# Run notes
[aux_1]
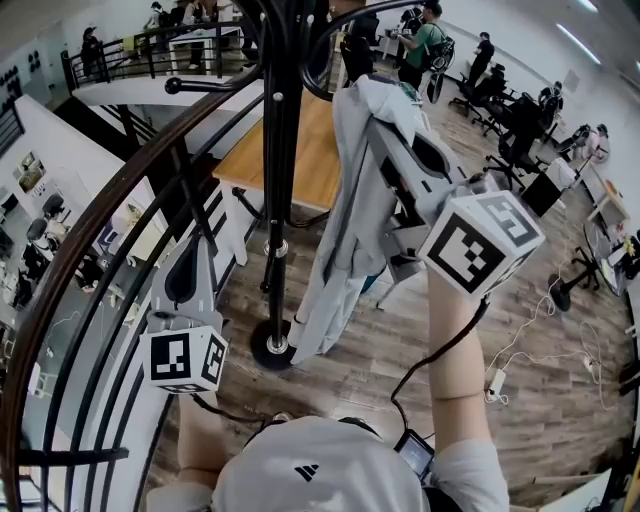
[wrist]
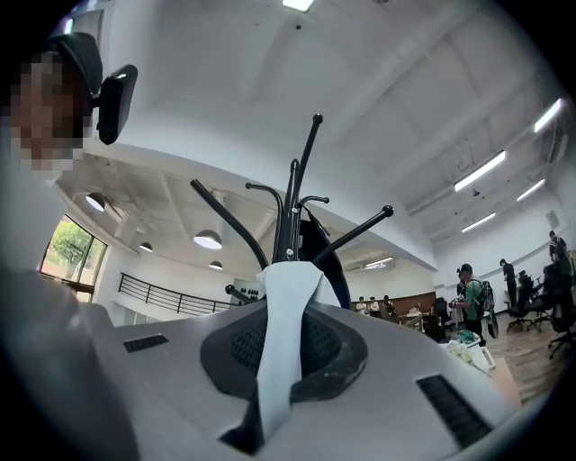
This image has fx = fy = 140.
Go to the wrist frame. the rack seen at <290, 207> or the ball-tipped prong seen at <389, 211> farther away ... The rack
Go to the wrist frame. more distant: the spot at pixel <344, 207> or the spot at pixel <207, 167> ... The spot at pixel <344, 207>
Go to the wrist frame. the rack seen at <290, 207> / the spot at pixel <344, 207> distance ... 1284 mm
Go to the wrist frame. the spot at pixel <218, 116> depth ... 1119 mm
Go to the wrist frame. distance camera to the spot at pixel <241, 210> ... 3947 mm
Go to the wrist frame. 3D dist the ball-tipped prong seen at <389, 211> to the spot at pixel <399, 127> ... 2735 mm
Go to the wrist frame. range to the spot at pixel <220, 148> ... 954 mm
